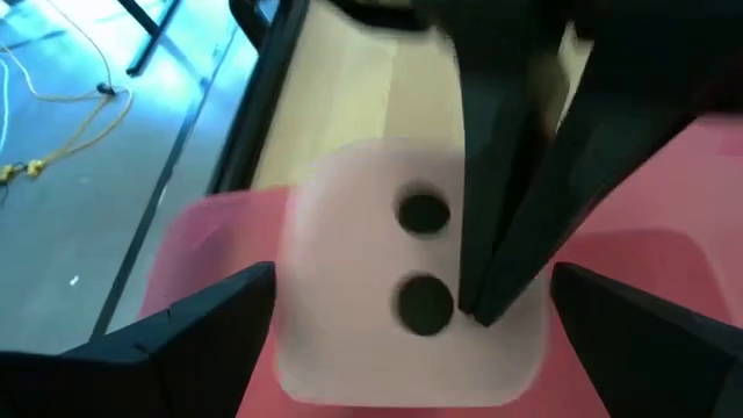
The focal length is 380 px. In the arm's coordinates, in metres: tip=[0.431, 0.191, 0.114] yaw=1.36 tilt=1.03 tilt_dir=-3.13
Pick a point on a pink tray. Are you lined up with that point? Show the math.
Pink tray: pixel (658, 238)
Going straight down, the gripper lands at: (418, 291)
Gap right in the picture ≈ 0.104 m
Gap up in the picture ≈ 0.053 m
Picture right, in the arm's axes = (cos(yaw), sin(yaw)) = (cos(1.36), sin(1.36)) = (0.209, 0.978)
Picture up, in the arm's axes = (-sin(yaw), cos(yaw)) = (-0.978, 0.209)
Move = gap right × picture right + gap up × picture up = 0.104 × (0.209, 0.978) + 0.053 × (-0.978, 0.209) = (-0.030, 0.113) m
New position = tip + move = (0.431, 0.191) + (-0.030, 0.113) = (0.401, 0.304) m
Distance to move = √((-0.030)² + 0.113²) = 0.117 m
Lined up (within 0.02 m)? 0.117 ≥ 0.02, so no
